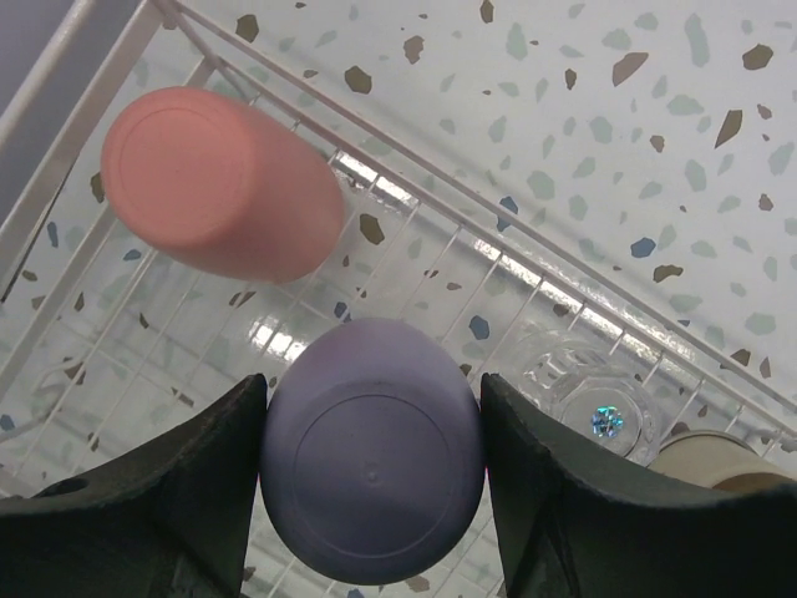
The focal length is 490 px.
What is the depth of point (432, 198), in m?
0.300
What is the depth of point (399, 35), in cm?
29.6
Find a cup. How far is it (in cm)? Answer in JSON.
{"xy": [208, 180], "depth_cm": 15.3}
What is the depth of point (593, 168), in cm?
30.0
